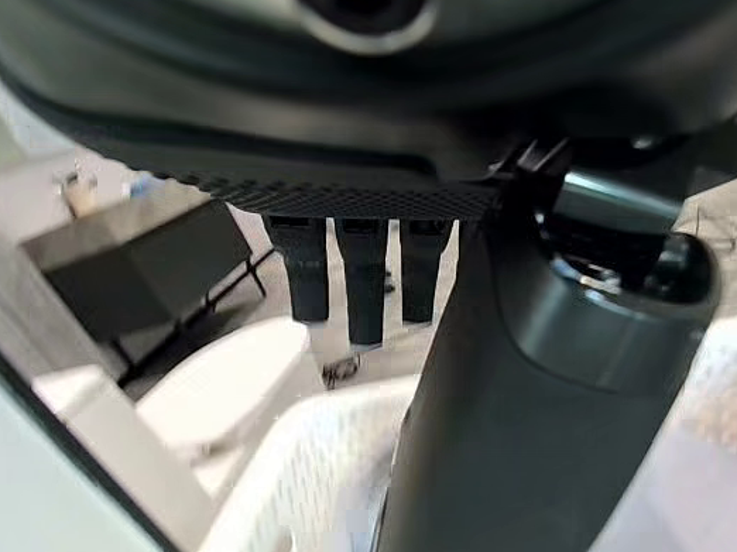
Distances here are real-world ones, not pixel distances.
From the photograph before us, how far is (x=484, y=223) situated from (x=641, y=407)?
37 millimetres

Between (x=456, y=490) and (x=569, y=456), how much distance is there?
23 millimetres

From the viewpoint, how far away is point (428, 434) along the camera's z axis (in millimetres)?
80

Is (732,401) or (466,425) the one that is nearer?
(466,425)

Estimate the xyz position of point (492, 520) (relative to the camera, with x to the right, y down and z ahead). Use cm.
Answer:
(2.4, 4.8, 8.0)

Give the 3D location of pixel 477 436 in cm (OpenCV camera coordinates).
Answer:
(1.9, 2.8, 7.2)

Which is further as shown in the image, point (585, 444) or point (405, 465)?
point (405, 465)

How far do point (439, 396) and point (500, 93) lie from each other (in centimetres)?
5.1

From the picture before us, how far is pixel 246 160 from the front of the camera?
6.5cm

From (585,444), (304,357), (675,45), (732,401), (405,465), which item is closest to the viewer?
(675,45)

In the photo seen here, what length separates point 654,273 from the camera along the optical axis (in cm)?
5.9

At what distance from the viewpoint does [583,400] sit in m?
0.061

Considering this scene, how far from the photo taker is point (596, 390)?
0.197ft

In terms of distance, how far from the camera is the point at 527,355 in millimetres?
61

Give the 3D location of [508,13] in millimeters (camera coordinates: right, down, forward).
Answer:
(14, -27, 44)

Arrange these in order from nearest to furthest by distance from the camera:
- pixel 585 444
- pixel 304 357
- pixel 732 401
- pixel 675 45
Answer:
pixel 675 45 < pixel 585 444 < pixel 732 401 < pixel 304 357

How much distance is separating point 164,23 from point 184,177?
0.026 m

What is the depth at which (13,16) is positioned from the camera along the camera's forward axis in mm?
49

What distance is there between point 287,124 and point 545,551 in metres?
0.090

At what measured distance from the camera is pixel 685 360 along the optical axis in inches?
2.31

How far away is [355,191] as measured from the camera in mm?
81
